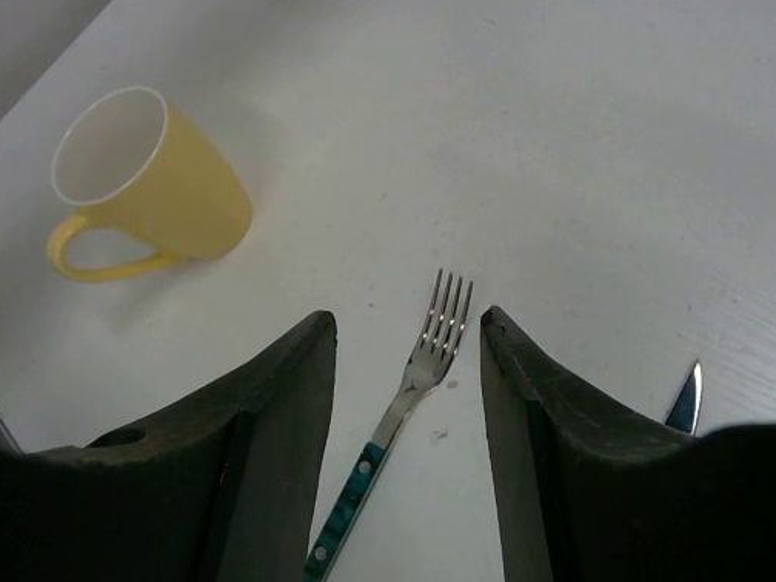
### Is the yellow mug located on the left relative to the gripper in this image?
Yes

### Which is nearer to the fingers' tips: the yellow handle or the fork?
The fork

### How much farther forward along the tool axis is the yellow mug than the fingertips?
164 millimetres

